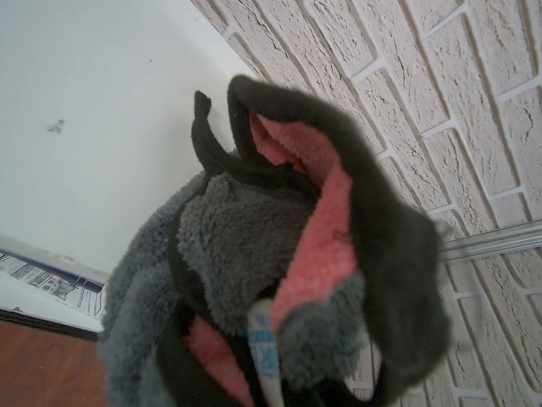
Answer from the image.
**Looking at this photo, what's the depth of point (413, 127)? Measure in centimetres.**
40.7 centimetres

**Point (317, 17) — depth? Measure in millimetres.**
316 millimetres

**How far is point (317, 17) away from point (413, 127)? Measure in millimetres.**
235 millimetres

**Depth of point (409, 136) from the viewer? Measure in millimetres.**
417 millimetres

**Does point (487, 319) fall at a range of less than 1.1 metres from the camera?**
Yes

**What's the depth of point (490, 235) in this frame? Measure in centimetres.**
49.0 centimetres

